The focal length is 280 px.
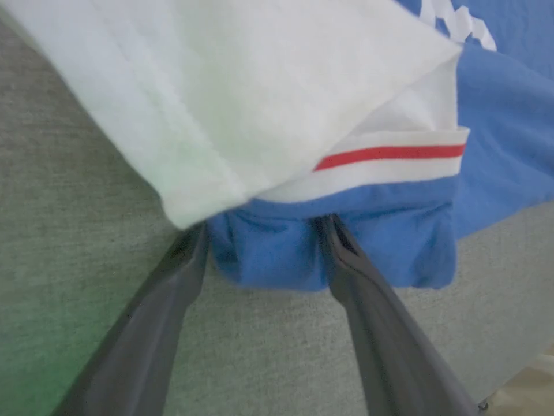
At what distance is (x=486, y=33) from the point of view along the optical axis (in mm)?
163

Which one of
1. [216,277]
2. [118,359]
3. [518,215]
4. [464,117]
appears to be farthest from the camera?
[518,215]

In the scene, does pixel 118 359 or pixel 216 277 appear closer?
pixel 118 359

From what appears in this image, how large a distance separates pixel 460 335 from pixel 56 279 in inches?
7.59

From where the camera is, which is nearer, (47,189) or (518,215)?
(47,189)

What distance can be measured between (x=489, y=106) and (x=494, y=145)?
0.88 inches

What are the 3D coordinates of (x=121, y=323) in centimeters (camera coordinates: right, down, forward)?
(-3.5, 2.6, 6.1)

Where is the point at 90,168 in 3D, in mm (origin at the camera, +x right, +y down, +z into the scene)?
(-53, -11, 75)

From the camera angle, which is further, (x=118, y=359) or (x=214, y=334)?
(x=214, y=334)

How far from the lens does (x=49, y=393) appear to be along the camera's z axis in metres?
0.07

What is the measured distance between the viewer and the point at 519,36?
184 mm

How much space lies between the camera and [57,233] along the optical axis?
72 mm

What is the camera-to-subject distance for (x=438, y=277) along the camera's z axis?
112 millimetres

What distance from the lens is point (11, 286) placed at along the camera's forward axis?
0.07 meters

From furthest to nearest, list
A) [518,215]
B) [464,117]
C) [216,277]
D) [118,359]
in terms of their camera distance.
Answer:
[518,215]
[464,117]
[216,277]
[118,359]

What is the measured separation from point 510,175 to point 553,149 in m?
0.04

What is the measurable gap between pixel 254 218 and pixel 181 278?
0.03 meters

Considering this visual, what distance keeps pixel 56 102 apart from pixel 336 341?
13.0cm

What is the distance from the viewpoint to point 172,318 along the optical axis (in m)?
0.07

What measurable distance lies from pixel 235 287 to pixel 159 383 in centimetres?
3.9

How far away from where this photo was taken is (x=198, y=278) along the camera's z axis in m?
0.09

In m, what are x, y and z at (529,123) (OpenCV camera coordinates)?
(0.152, -0.051, 0.173)

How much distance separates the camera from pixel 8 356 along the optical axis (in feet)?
0.22
